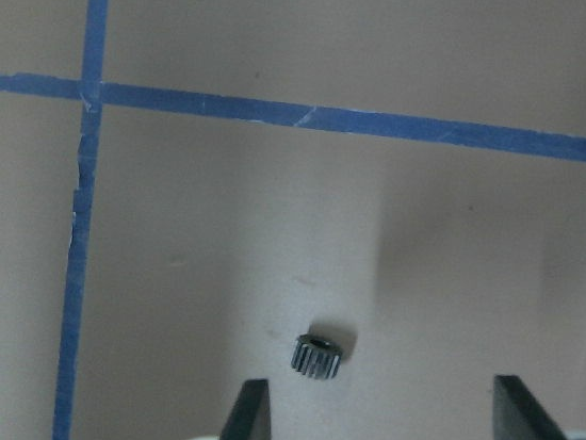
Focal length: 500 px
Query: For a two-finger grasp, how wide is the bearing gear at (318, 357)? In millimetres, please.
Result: 21mm.
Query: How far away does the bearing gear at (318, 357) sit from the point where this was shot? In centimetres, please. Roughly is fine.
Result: 22cm.
